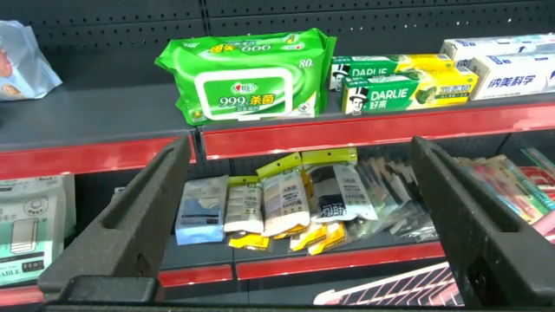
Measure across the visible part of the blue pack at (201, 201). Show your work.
Physical size ≈ 18.4 cm
Edges: (198, 242), (203, 178)
Size in the image = √((203 − 198)² + (242 − 178)²) = 64 px
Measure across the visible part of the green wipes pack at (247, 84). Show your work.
Physical size ≈ 10.9 cm
Edges: (244, 37), (250, 119)
Size in the image = √((250 − 244)² + (119 − 37)²) = 82 px
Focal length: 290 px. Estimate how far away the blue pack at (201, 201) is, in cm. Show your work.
Distance = focal length × physical size / size in the image = 290 × 18.4 / 64 = 83.4 cm
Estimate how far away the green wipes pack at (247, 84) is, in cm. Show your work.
Distance = focal length × physical size / size in the image = 290 × 10.9 / 82 = 38.5 cm
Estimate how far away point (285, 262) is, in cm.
81.8
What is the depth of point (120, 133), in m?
0.41
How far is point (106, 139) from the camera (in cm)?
40.2
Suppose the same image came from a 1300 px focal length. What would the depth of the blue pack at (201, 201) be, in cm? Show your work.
Distance = focal length × physical size / size in the image = 1300 × 18.4 / 64 = 373.7 cm
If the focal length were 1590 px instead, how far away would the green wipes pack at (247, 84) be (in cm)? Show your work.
Distance = focal length × physical size / size in the image = 1590 × 10.9 / 82 = 211.4 cm
